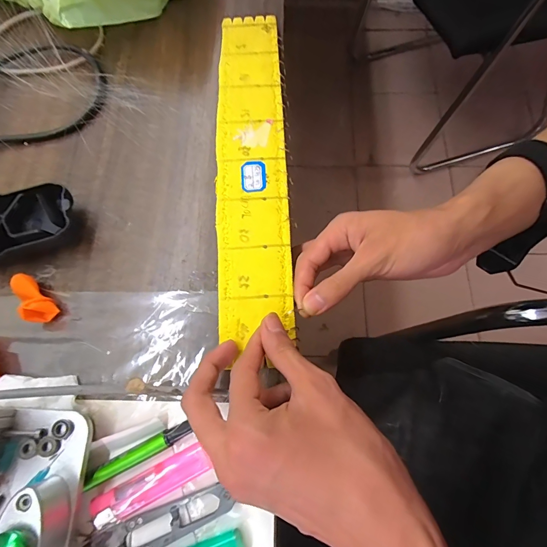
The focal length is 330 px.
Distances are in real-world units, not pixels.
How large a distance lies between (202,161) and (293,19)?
112.0 centimetres

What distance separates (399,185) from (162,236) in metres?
0.94

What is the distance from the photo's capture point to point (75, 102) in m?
0.32

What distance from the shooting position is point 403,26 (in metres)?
1.18

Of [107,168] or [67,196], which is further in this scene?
[107,168]

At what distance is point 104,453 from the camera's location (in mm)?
228

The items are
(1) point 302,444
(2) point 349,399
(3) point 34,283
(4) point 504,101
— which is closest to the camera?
(1) point 302,444

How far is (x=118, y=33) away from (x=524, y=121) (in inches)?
51.22

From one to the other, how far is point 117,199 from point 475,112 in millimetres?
1256

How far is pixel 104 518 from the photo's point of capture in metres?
0.21

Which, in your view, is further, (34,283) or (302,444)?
(34,283)

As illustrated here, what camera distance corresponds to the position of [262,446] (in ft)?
0.51

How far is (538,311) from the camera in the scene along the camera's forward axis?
30.4 centimetres

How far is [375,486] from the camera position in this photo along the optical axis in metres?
0.15

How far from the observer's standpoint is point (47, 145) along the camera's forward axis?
0.31m

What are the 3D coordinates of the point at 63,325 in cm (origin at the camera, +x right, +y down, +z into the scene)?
(-16.5, 4.1, 26.1)

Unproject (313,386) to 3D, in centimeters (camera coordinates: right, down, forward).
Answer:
(2.2, 6.3, 18.4)

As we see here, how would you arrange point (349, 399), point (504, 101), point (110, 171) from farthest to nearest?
1. point (504, 101)
2. point (110, 171)
3. point (349, 399)

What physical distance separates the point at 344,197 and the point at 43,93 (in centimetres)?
85.1

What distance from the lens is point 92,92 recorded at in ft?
1.05

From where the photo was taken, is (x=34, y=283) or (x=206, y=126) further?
(x=206, y=126)

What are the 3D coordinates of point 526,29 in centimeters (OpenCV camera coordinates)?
(48.7, -47.0, 63.5)

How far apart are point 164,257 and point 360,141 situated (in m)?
1.00
